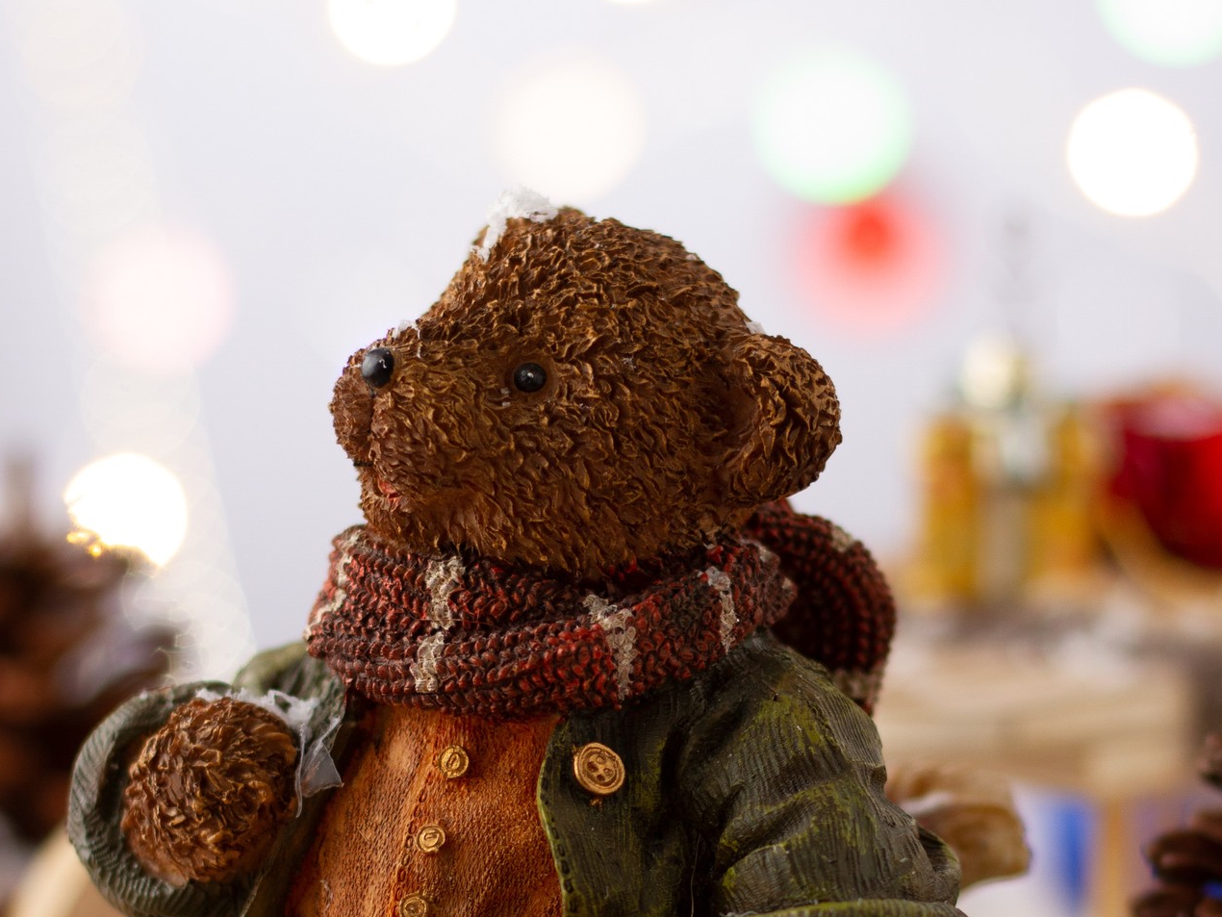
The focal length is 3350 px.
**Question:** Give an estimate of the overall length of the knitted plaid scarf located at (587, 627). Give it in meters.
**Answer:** 0.067 metres

